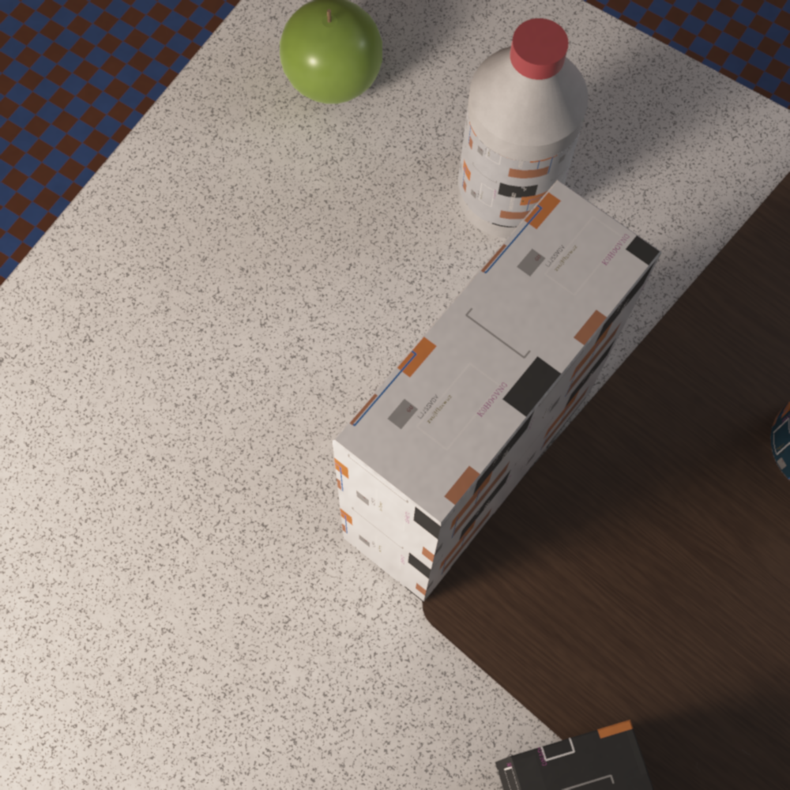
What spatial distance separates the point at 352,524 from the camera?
0.64 m

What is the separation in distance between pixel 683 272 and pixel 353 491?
1.013 feet

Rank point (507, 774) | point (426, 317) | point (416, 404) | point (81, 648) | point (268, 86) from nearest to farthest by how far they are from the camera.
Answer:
1. point (416, 404)
2. point (507, 774)
3. point (81, 648)
4. point (426, 317)
5. point (268, 86)

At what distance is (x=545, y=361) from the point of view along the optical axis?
0.53m

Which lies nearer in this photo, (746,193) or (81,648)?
(81,648)

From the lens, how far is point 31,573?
0.69 metres

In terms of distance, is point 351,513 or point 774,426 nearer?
point 351,513

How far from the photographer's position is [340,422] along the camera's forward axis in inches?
28.42

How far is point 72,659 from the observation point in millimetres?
672

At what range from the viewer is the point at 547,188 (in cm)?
71.3

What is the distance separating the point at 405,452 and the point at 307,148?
341 mm

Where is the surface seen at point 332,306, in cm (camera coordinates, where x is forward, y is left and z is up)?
(74.8, 4.0, 5.7)

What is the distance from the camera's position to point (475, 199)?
2.422 feet

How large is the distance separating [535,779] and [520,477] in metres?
0.18

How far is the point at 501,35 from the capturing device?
81.8 centimetres

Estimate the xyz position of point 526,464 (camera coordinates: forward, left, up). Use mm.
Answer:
(674, -76, -40)

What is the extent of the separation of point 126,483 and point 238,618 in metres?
0.11

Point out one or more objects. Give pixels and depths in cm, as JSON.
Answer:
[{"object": "box", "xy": [487, 388], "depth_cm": 52.0}]
